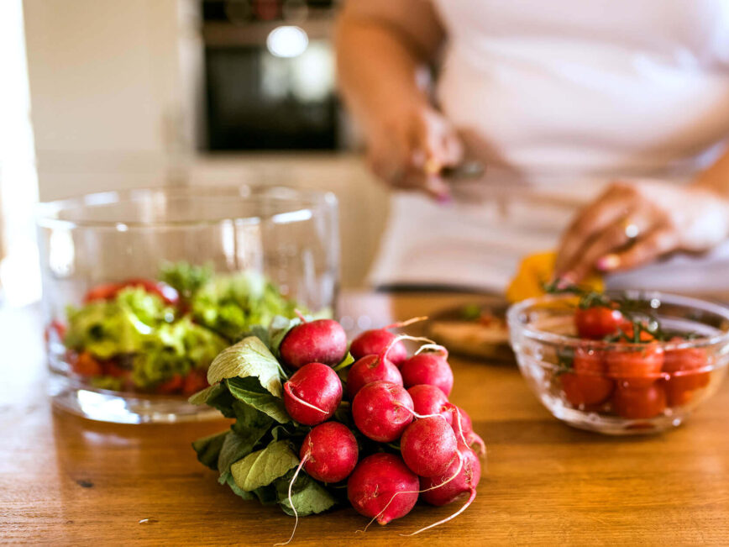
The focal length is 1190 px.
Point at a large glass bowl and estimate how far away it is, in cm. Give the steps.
Pixel: (186, 330)
Edges: (47, 345), (336, 212)
Size in the image = sqrt((336 - 47)^2 + (345 - 212)^2) = 318 px
Real size: about 21.9 cm
Depth = focal length * real size / size in the image = 1190 * 21.9 / 318 = 82.0 cm
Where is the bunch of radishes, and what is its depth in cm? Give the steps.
Pixel: (380, 418)
Edges: (291, 329), (466, 507)
Size in the image = sqrt((466 - 291)^2 + (507 - 329)^2) = 250 px
Real size: about 13.3 cm
Depth = focal length * real size / size in the image = 1190 * 13.3 / 250 = 63.3 cm
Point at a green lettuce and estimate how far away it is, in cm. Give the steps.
Pixel: (238, 303)
Edges: (191, 306), (293, 301)
Size in the image = sqrt((293 - 191)^2 + (306 - 301)^2) = 102 px
Real size: about 7.0 cm
Depth = focal length * real size / size in the image = 1190 * 7.0 / 102 = 81.7 cm
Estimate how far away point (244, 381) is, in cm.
64.3
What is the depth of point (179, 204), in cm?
94.6
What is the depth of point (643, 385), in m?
0.738
